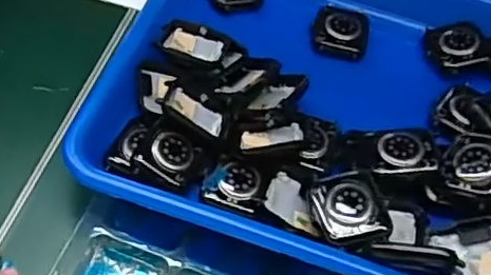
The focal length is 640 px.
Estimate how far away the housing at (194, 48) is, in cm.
40.9
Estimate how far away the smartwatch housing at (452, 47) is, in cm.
42.9
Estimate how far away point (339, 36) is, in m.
0.43
